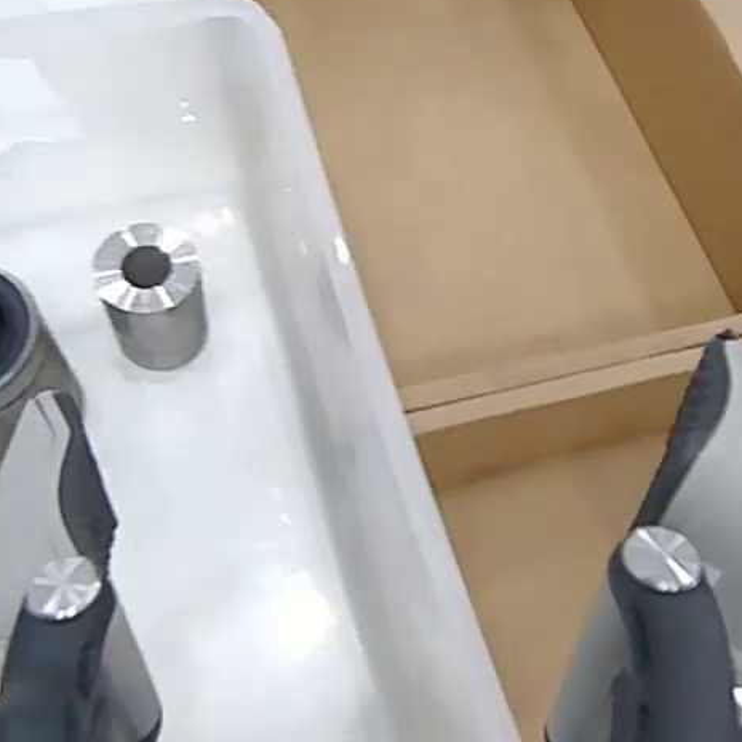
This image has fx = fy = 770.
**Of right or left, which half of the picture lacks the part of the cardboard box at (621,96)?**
Left

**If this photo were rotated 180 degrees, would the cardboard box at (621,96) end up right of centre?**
No

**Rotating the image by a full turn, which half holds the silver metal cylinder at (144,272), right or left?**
Left

